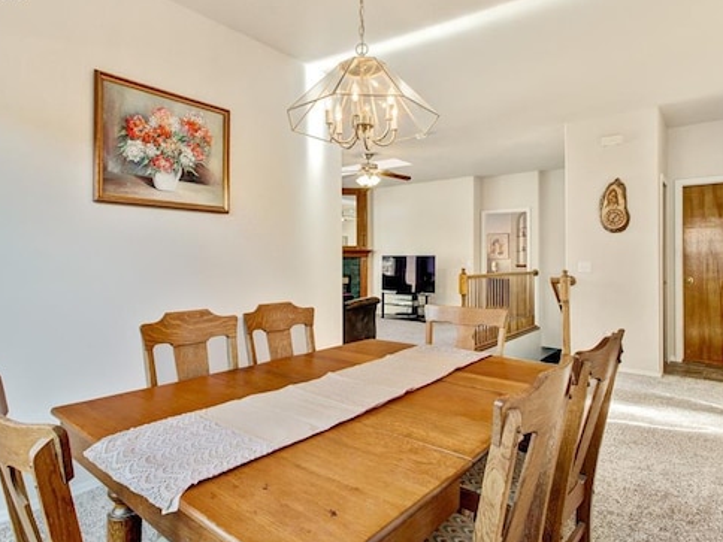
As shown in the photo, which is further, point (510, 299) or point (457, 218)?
point (457, 218)

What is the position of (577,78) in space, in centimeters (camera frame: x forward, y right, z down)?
(381, 178, -161)

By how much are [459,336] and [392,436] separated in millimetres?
1424

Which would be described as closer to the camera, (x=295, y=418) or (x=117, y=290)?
(x=295, y=418)

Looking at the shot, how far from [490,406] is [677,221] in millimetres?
5097

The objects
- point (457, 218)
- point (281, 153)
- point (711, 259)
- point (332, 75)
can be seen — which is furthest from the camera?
point (457, 218)

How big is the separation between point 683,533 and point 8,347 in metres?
3.13

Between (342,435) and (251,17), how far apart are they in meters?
2.62

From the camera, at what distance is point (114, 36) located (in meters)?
2.19

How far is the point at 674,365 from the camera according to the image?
5.28 m

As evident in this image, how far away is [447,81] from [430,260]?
503 centimetres

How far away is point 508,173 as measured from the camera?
8090 millimetres

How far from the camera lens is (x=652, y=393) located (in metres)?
4.17

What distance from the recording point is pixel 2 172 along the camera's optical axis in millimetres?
1805

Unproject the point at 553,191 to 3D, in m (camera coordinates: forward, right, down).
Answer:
(7.78, 3.22, -1.36)

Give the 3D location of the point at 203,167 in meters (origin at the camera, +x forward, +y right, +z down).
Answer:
(2.62, -0.99, -0.64)

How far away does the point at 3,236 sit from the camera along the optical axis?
5.95 ft

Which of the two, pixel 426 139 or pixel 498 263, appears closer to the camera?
pixel 426 139

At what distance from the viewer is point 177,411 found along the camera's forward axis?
1309 millimetres

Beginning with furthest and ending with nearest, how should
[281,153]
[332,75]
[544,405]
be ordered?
[281,153] → [332,75] → [544,405]

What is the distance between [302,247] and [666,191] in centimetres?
446

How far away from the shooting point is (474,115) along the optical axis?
4720mm

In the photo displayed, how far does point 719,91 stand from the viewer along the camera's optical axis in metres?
4.23
